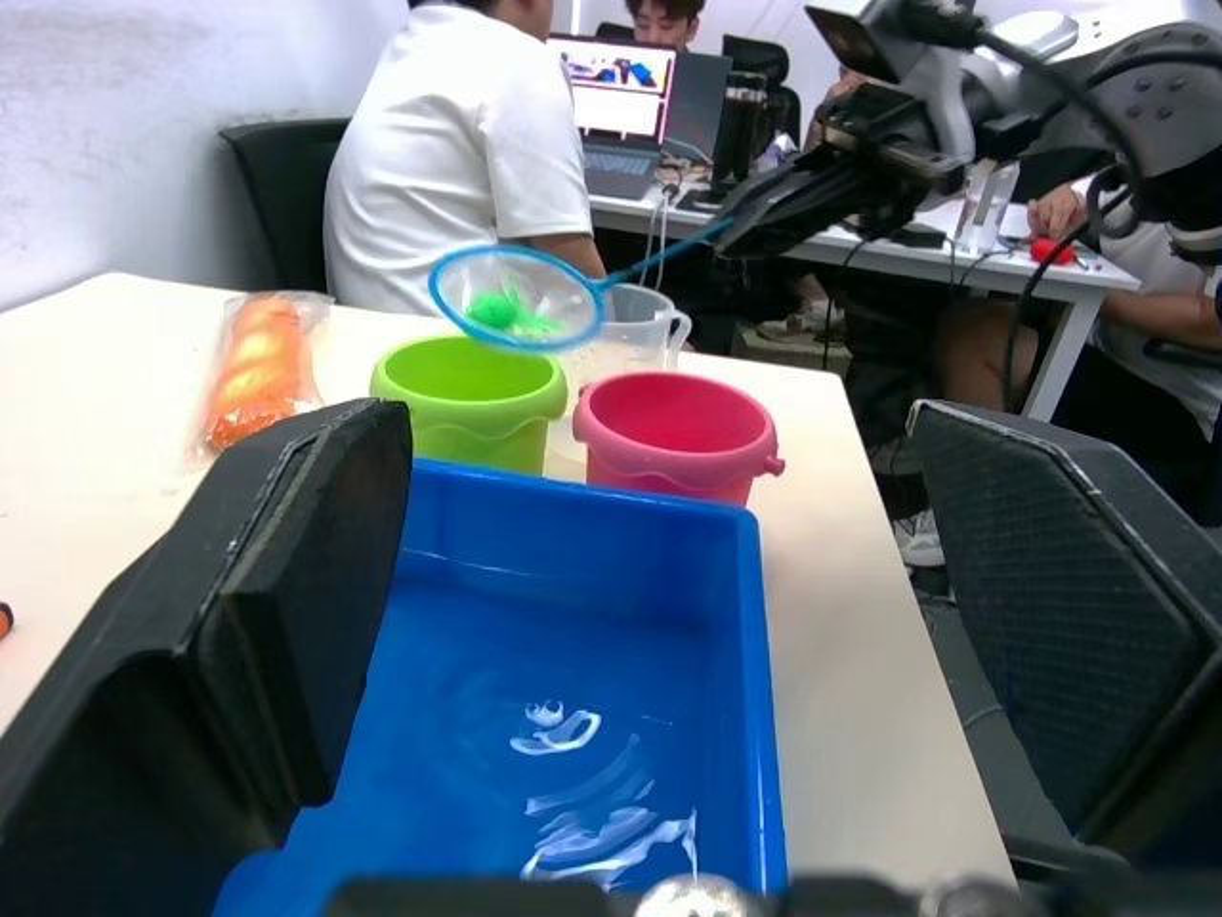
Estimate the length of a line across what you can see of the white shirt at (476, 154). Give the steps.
Actual span ≈ 32.9 cm
Edge pixels: (330, 173), (578, 141)
Span in the image = √((578 − 330)² + (173 − 141)²) = 250 px
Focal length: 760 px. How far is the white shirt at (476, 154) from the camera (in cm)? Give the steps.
Distance = focal length × actual span / span in the image = 760 × 32.9 / 250 = 100.0 cm
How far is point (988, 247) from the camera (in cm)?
125.4
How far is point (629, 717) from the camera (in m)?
0.331
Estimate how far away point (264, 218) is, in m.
0.936
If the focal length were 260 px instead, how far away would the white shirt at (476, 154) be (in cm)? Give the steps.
Distance = focal length × actual span / span in the image = 260 × 32.9 / 250 = 34.2 cm
